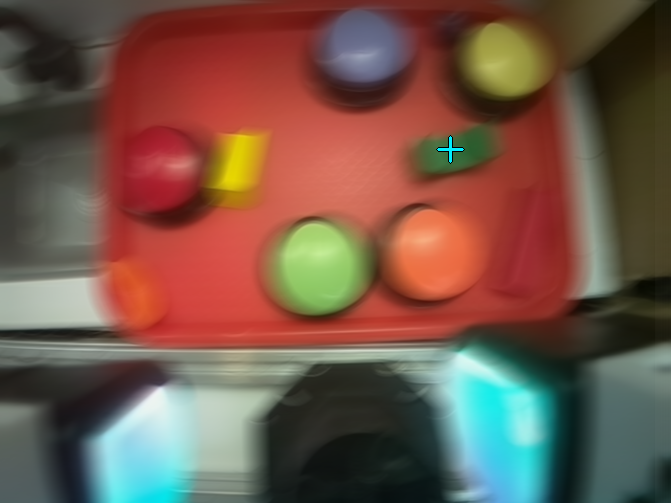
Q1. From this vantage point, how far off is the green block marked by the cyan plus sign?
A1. 29.1 centimeters

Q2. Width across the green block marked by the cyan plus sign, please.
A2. 2.9 centimeters

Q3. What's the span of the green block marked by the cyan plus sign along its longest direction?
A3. 6.9 centimeters

